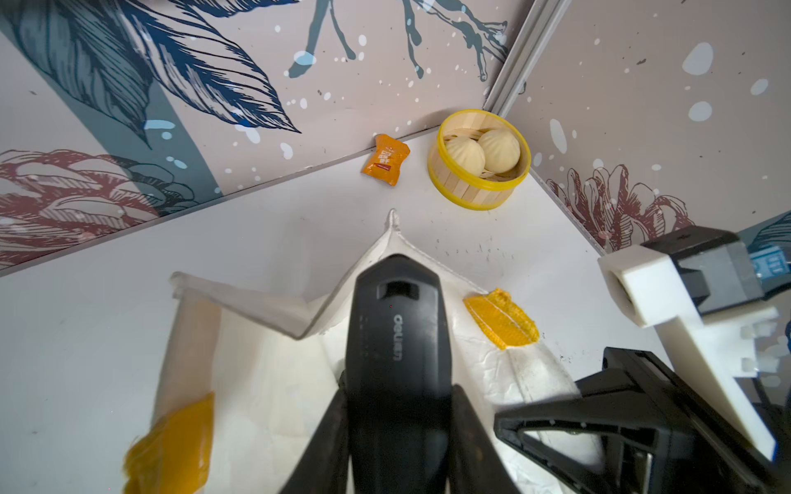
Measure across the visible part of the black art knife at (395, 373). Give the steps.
True span ~ 3.1 cm
Edge pixels: (345, 373), (450, 373)
Span in the image = 450 - 345 = 105 px
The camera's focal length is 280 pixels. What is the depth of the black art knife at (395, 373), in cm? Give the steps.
Distance from the camera = focal length * true span / span in the image = 280 * 3.1 / 105 = 8.3 cm
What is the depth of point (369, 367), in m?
0.079
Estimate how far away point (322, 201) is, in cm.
44.4
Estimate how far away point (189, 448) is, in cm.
13.0
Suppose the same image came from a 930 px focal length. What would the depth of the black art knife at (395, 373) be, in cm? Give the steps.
Distance from the camera = focal length * true span / span in the image = 930 * 3.1 / 105 = 27.5 cm
